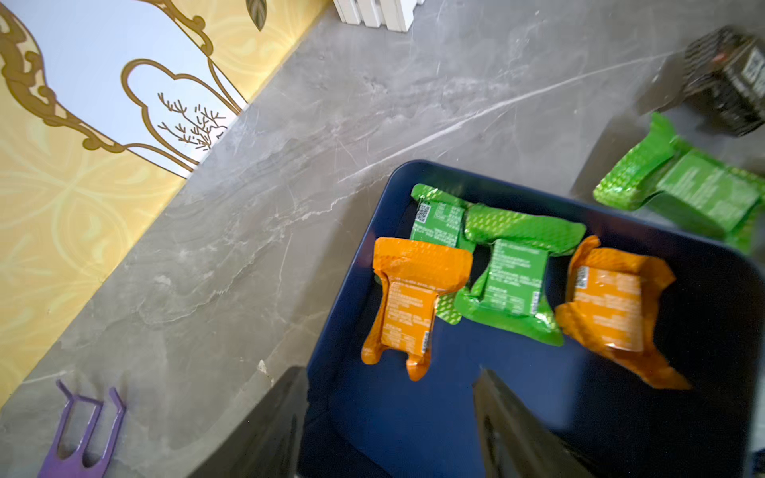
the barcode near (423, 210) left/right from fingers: 1.2 inches to the right
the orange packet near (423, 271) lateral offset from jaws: 1.1 inches to the right
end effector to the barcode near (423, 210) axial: 5.0 inches
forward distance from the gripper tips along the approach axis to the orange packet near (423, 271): 3.7 inches
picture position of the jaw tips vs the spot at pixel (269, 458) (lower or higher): higher
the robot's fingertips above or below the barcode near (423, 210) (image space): below
